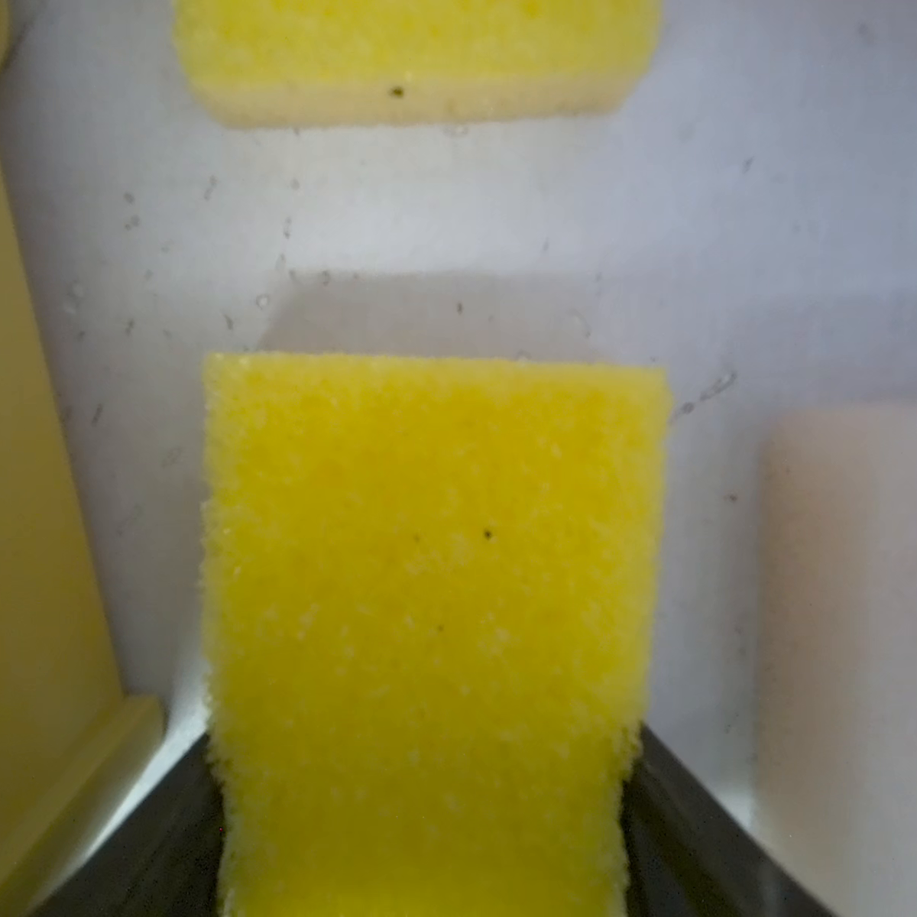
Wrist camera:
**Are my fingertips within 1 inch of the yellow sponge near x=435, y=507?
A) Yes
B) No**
B

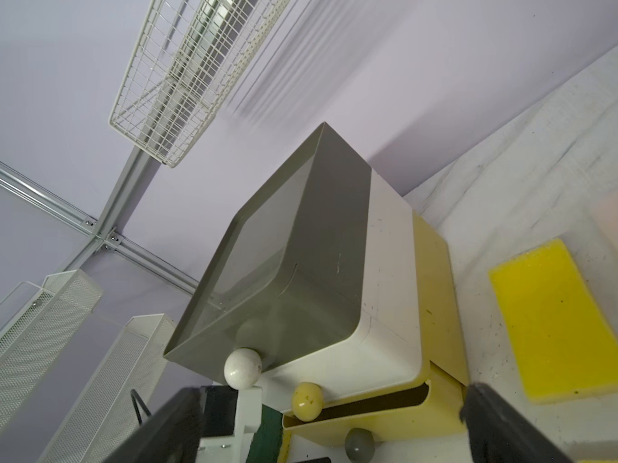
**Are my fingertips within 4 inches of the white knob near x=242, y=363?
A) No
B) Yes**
A

